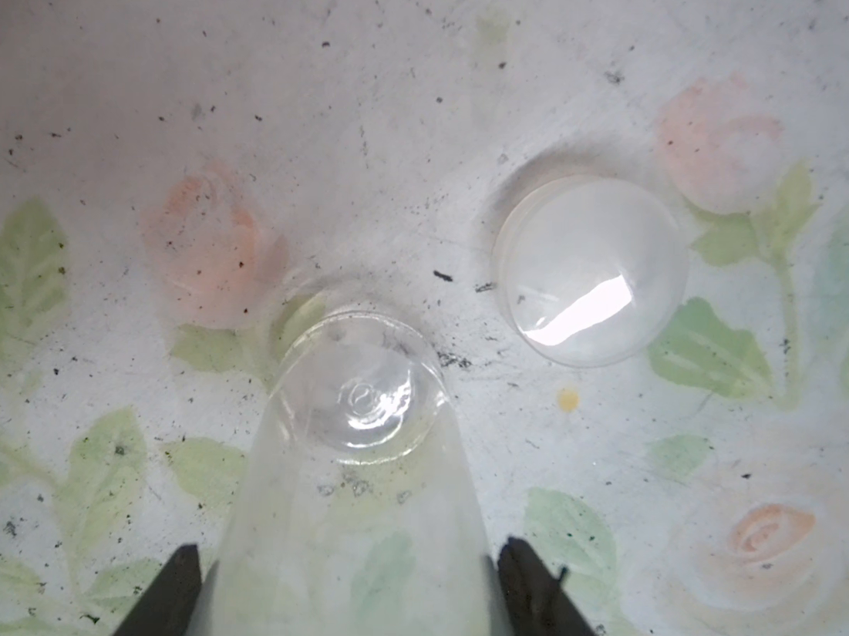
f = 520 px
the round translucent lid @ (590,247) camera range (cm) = 16.7
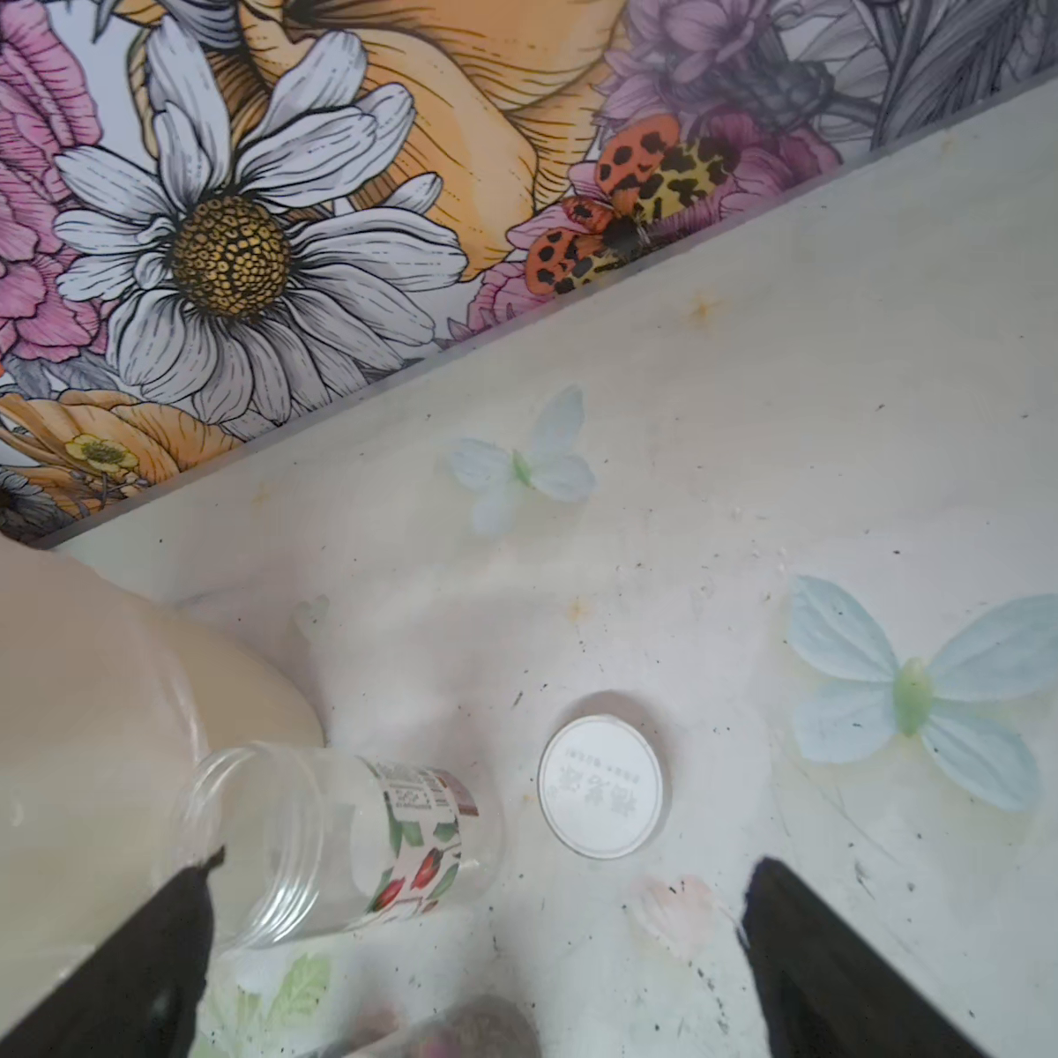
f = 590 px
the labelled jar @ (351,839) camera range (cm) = 22.2
